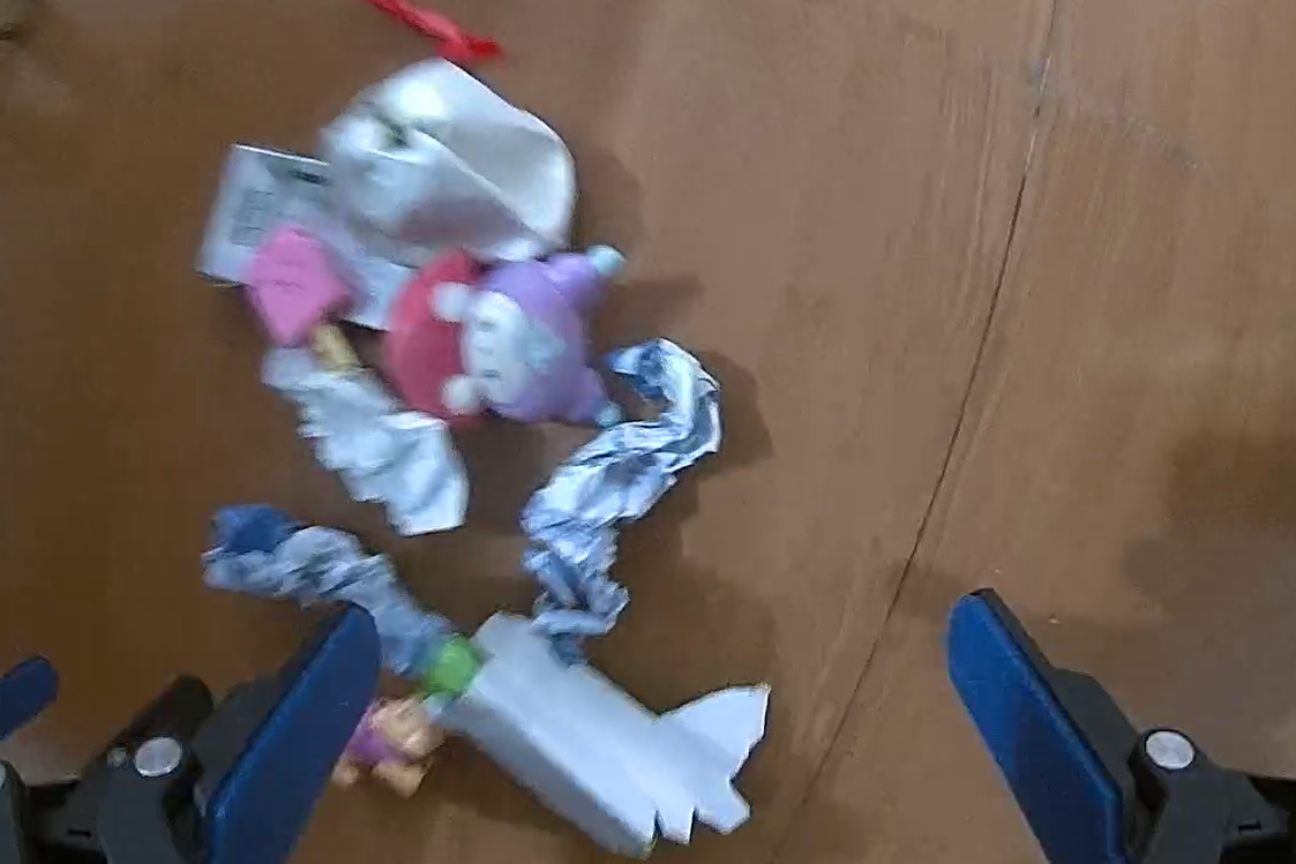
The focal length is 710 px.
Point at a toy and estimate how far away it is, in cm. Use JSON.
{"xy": [472, 338], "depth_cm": 21.2}
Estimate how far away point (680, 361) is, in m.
0.225
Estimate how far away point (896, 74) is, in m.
0.229
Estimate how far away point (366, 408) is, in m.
0.228
